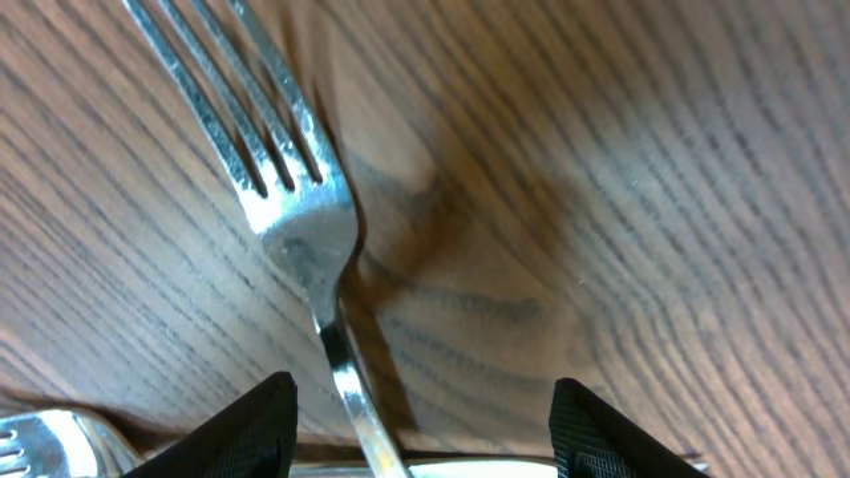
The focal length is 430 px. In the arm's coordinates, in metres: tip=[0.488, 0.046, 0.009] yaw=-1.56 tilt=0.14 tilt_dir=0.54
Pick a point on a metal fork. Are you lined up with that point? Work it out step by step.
Metal fork: pixel (306, 226)
Spot straight below the gripper: (426, 353)
Error right in the picture ≈ -0.029 m
Error up in the picture ≈ 0.033 m
Picture right, in the arm's axes = (cos(yaw), sin(yaw)) = (cos(-1.56), sin(-1.56)) = (0.011, -1.000)
Picture up, in the arm's axes = (-sin(yaw), cos(yaw)) = (1.000, 0.011)
Move = error right × picture right + error up × picture up = -0.029 × (0.011, -1.000) + 0.033 × (1.000, 0.011) = (0.033, 0.029) m
Goal = tip + move = (0.488, 0.046) + (0.033, 0.029) = (0.521, 0.075) m
Distance to move = √(0.033² + 0.029²) = 0.044 m
Lined up (within 0.02 m)? 0.044 ≥ 0.02, so no
